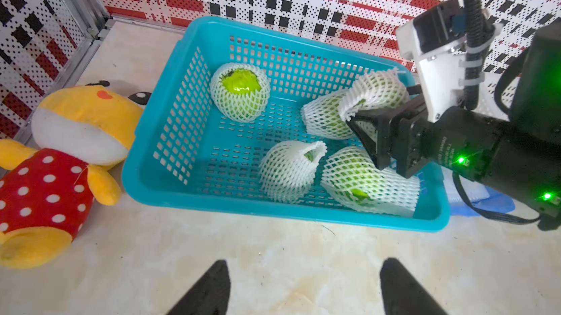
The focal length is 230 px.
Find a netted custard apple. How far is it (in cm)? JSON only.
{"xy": [331, 112], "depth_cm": 35.3}
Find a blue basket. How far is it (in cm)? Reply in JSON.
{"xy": [293, 212], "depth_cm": 22.3}
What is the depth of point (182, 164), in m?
0.288
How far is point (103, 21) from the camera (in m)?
0.442
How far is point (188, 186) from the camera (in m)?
0.297
